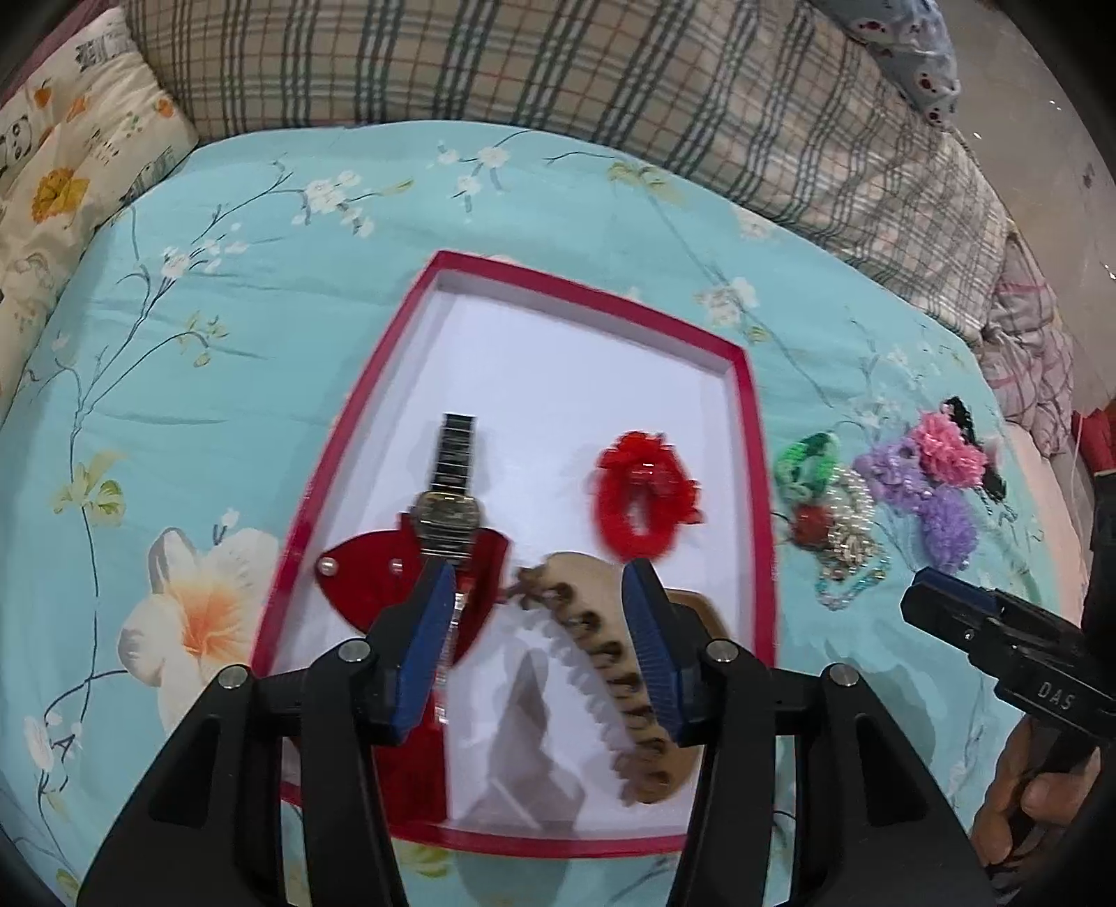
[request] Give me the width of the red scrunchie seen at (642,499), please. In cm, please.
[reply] Roughly 5.2 cm
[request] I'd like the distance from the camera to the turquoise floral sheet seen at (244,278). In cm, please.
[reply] Roughly 21.6 cm
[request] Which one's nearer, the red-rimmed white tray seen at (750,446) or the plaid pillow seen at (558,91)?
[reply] The red-rimmed white tray
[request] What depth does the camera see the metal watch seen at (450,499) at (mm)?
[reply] Roughly 175 mm
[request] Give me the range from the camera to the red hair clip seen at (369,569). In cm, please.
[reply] Roughly 15.9 cm
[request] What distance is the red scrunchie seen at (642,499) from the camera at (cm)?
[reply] Roughly 20.6 cm
